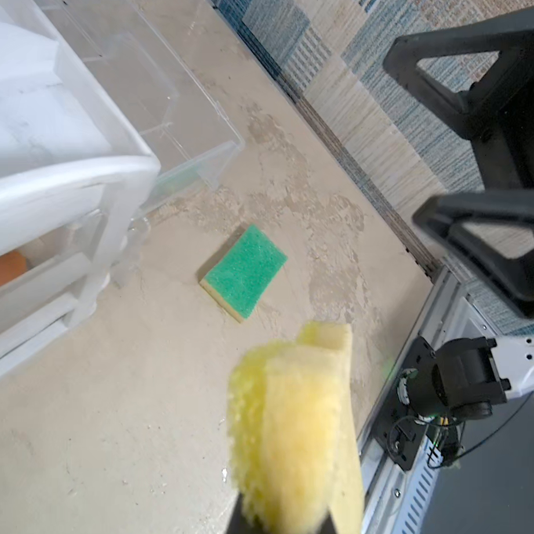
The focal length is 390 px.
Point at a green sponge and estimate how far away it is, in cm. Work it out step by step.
Position in the image: (237, 282)
Endpoints: (225, 255), (264, 290)
Apparent size = √((264 - 225)² + (290 - 255)²) = 52 px
Actual size ≈ 6.4 cm
Depth = focal length × actual size / apparent size = 390 × 6.4 / 52 = 48.0 cm
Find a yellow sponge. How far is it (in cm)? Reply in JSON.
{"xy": [279, 456], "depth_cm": 7.0}
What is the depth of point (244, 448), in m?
0.075
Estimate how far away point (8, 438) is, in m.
0.318
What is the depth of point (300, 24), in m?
0.755
